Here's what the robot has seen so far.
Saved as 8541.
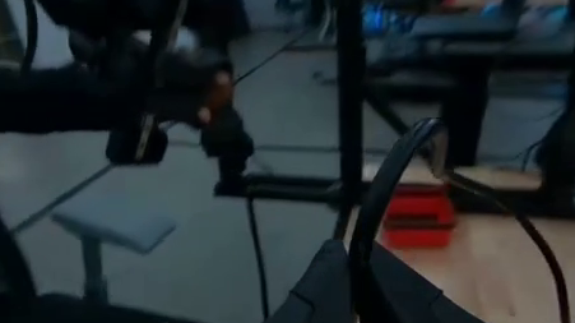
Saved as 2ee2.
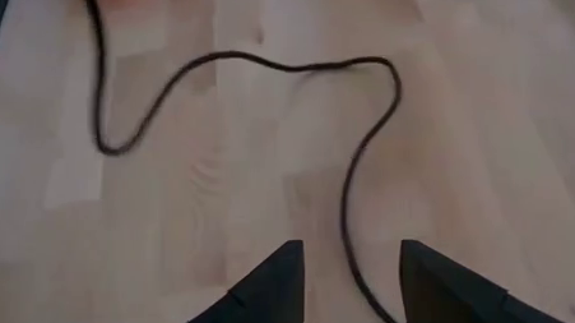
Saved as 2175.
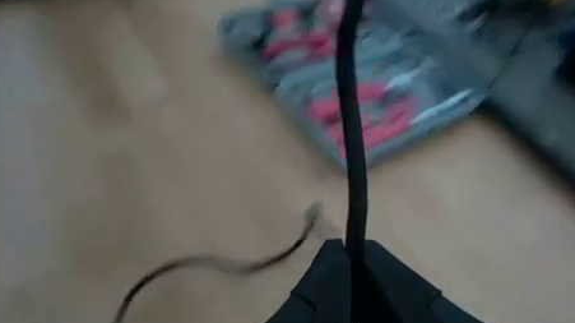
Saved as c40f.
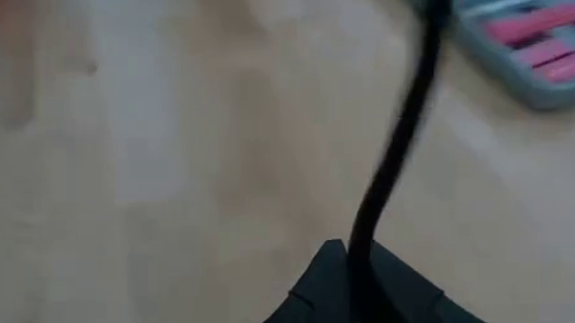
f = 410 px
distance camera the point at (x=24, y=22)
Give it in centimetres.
36.7 cm or so.
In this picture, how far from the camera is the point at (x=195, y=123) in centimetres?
I'd say 28.3 cm.
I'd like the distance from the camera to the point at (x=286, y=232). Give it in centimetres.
Estimated at 22.6 cm.
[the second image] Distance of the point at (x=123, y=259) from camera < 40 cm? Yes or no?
Yes
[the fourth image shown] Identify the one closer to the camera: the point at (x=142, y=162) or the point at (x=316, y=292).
Pretty sure it's the point at (x=316, y=292).
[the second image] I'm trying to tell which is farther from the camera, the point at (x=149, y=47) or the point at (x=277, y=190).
the point at (x=149, y=47)
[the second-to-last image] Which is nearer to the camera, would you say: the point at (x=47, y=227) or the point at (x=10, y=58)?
the point at (x=47, y=227)
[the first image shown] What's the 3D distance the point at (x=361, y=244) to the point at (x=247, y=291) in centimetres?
~174.6 cm
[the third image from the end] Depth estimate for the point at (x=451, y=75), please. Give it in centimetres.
Depth: 30.6 cm.
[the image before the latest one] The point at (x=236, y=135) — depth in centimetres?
41.1 cm from the camera.
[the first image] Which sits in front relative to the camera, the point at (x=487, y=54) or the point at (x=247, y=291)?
I'd say the point at (x=487, y=54).
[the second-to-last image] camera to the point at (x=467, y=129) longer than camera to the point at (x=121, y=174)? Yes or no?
Yes
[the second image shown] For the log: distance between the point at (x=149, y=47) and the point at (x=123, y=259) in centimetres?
Around 19.2 cm, point to point.
